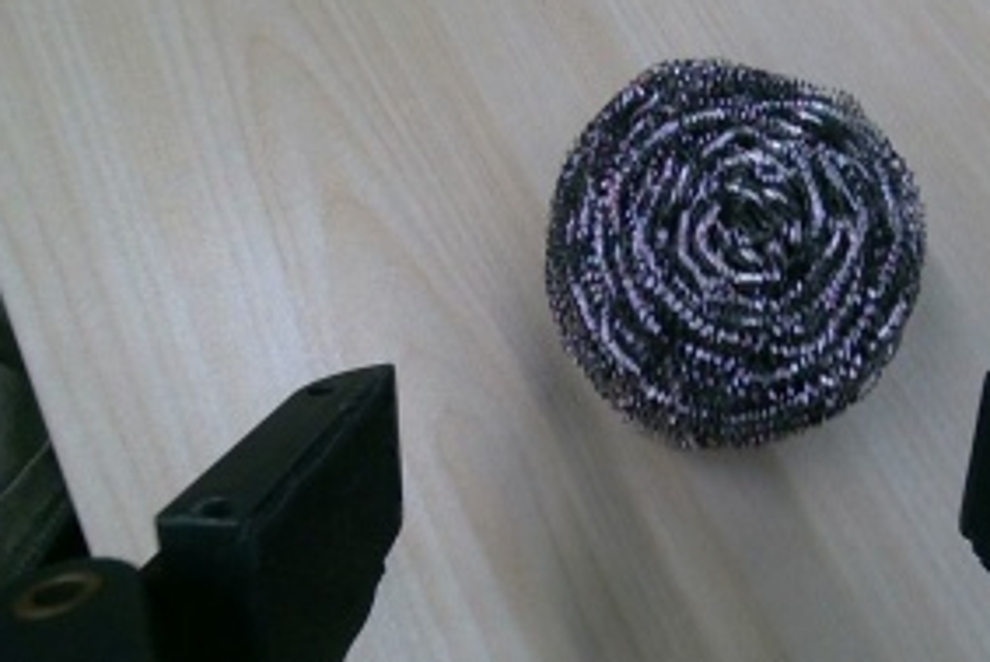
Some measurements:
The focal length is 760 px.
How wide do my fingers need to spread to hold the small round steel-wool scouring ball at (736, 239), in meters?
The small round steel-wool scouring ball at (736, 239): about 0.057 meters.
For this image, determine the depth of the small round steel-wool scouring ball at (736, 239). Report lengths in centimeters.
Approximately 11.2 centimeters.
